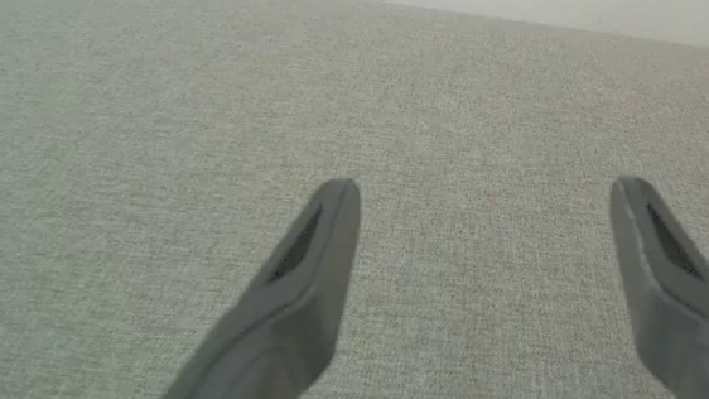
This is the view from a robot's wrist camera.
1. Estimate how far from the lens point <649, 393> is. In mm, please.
~182 mm
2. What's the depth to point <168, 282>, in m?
~0.23 m
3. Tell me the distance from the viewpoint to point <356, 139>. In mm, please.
~279 mm
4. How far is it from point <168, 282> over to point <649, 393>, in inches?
~6 in
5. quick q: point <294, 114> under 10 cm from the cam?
no
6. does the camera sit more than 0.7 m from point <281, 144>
no
